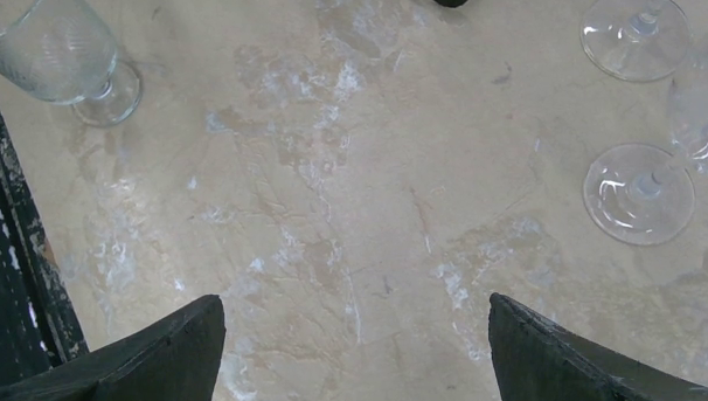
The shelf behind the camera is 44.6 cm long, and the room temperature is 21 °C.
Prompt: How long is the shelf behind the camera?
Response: 44.6 cm

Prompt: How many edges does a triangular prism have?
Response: Nine edges

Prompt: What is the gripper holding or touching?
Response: The gripper isn't holding anything; the space between its fingers is empty.

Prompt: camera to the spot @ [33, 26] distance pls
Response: 277 millimetres

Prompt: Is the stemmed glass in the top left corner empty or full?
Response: Empty

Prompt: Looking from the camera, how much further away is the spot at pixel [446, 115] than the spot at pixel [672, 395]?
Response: 280 millimetres

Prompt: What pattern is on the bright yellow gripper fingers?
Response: The gripper fingers are not yellow; they are black.

